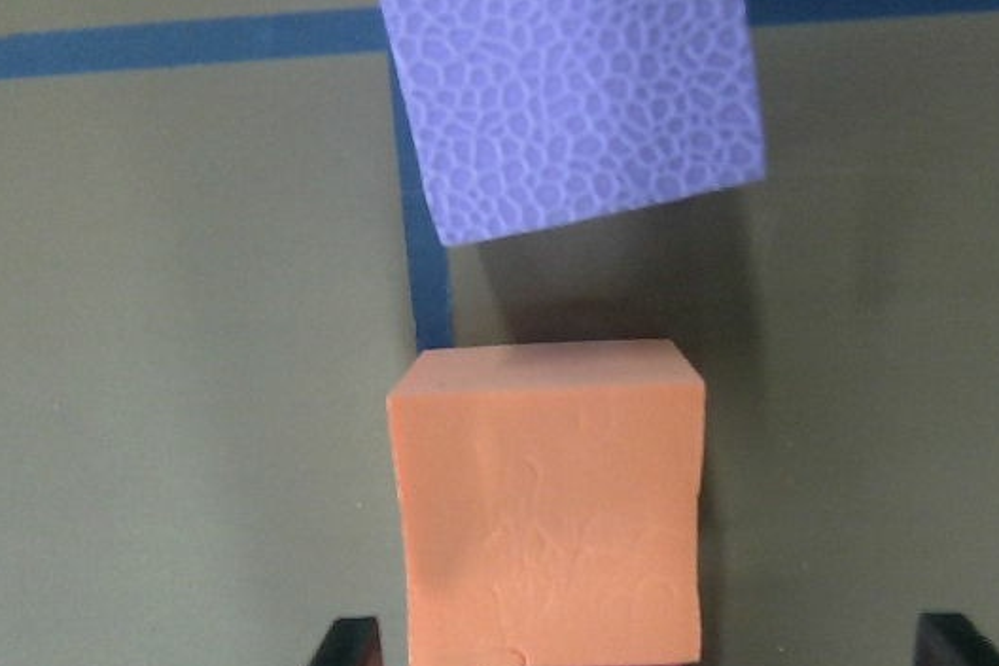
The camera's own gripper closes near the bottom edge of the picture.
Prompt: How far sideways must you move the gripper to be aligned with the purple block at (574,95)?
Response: 13 millimeters left

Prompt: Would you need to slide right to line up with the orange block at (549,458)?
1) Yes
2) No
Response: 2)

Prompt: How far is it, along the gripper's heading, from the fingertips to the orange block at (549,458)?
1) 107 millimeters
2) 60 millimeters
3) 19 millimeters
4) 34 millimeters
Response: 3)

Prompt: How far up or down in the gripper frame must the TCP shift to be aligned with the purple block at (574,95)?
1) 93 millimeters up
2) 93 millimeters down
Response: 1)

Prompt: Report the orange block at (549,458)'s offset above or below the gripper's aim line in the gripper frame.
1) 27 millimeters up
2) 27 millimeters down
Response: 1)

